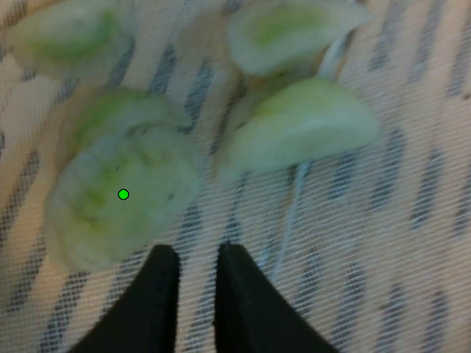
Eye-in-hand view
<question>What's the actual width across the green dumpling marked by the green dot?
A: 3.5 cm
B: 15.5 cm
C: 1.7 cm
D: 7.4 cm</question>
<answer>A</answer>
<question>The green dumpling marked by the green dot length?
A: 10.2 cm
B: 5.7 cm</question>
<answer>B</answer>
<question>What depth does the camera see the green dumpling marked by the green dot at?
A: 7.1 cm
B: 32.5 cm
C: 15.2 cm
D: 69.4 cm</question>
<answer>C</answer>
